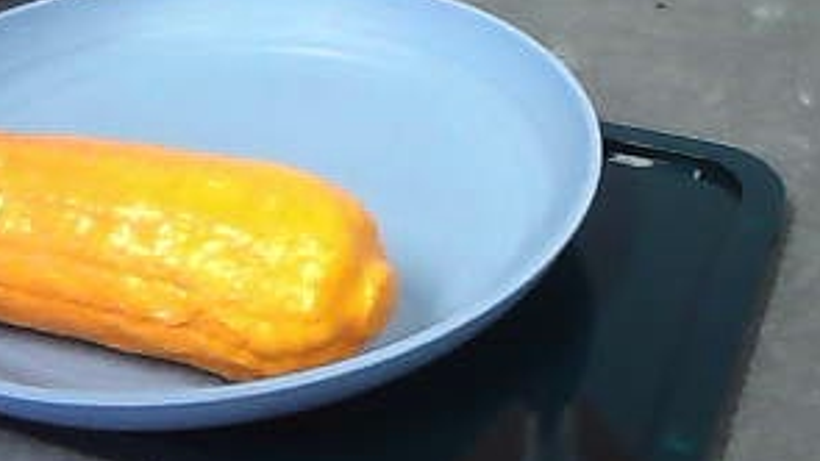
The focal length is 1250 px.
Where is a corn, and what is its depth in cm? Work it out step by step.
Pixel: (232, 267)
Edge pixels: (88, 340), (134, 145)
Apparent span = √((134 − 88)² + (340 − 145)²) = 200 px
Physical span ≈ 4.4 cm
Distance from the camera = focal length × physical span / apparent span = 1250 × 4.4 / 200 = 27.5 cm
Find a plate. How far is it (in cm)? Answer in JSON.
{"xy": [382, 87], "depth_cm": 39.0}
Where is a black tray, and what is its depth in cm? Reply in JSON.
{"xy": [635, 326], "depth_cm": 31.2}
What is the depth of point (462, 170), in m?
0.356
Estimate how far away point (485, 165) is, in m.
0.356
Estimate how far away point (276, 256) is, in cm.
26.1
